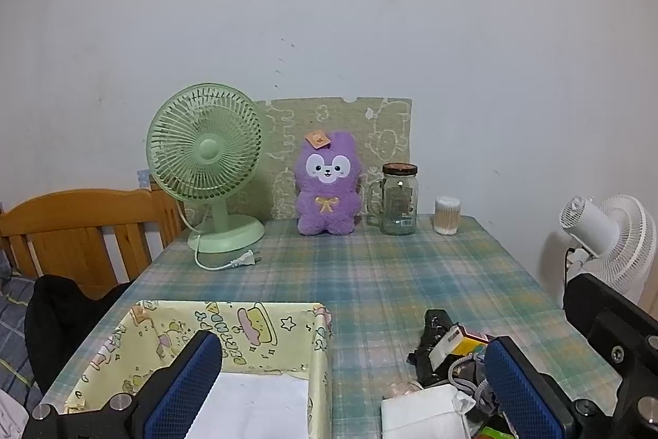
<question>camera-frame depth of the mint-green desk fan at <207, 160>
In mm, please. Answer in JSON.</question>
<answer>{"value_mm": 500}</answer>
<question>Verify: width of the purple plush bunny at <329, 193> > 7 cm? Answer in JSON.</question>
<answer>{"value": true}</answer>
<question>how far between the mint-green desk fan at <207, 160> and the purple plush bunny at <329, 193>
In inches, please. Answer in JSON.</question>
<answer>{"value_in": 10.0}</answer>
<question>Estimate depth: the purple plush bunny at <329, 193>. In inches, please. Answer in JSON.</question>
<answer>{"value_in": 25.8}</answer>
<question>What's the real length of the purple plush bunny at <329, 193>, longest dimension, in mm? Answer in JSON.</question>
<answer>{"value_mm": 191}</answer>
